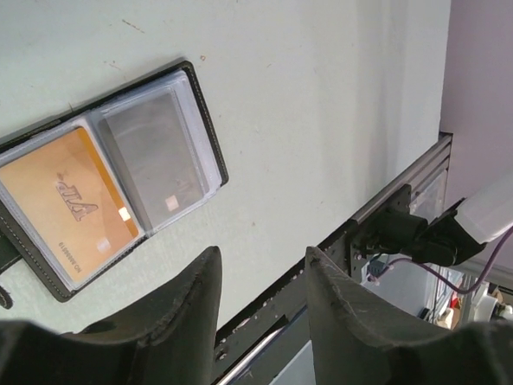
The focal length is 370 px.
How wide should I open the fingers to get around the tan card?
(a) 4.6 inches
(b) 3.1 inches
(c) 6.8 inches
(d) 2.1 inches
d
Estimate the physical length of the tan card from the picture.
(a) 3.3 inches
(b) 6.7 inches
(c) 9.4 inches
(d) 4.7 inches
a
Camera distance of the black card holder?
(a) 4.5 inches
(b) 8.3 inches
b
